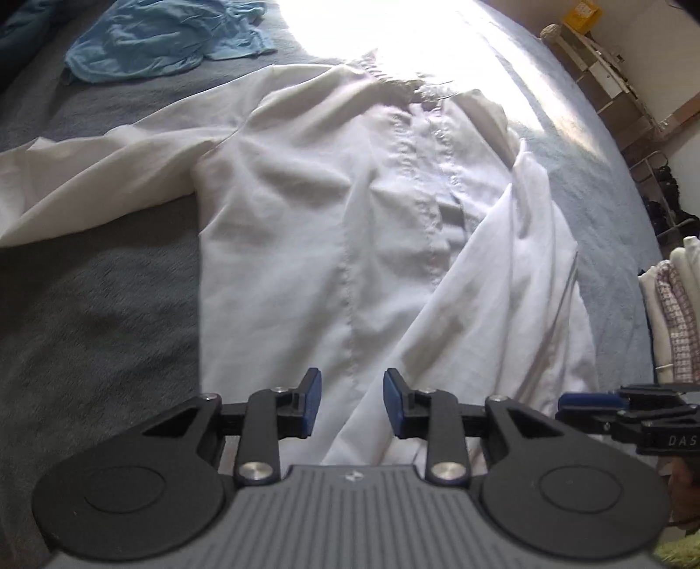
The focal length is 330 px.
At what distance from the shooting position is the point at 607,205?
49.6cm

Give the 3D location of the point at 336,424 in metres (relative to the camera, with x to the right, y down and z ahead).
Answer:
(-0.010, 0.085, 0.218)

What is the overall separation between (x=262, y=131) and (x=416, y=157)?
155mm

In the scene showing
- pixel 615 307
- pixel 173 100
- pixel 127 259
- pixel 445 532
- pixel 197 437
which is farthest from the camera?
pixel 615 307

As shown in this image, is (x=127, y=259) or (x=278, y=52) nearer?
(x=127, y=259)

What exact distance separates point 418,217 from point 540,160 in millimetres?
307

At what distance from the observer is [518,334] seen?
29.1cm

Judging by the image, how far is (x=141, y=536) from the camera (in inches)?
1.39

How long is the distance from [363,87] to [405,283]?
8.76 inches

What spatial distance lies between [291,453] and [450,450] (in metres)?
0.164

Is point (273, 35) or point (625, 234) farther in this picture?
point (625, 234)

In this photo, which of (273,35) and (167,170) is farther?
(273,35)

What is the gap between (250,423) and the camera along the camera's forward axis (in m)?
0.079

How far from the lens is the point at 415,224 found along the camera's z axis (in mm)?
284

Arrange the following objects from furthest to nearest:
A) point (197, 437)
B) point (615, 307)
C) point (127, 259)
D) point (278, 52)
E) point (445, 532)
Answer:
point (615, 307)
point (278, 52)
point (127, 259)
point (197, 437)
point (445, 532)

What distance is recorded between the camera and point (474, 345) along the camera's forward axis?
0.268 metres

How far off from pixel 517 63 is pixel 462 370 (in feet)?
2.603

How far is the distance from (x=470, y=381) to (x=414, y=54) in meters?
0.457

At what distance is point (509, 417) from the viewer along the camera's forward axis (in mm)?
78

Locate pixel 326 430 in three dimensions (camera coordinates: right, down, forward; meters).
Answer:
(-0.017, 0.088, 0.214)

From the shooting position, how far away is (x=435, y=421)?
8.1 centimetres

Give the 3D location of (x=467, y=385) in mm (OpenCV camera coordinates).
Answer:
(96, 68, 254)

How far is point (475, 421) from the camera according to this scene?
0.090 m
